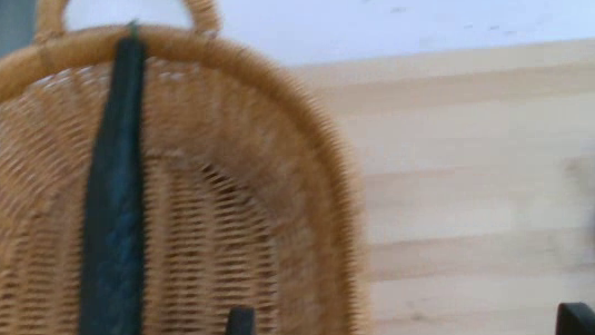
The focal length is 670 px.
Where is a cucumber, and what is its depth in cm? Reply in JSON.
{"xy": [112, 255], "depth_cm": 35.3}
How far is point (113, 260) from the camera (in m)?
0.353
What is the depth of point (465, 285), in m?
0.410
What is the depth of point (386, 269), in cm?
41.7
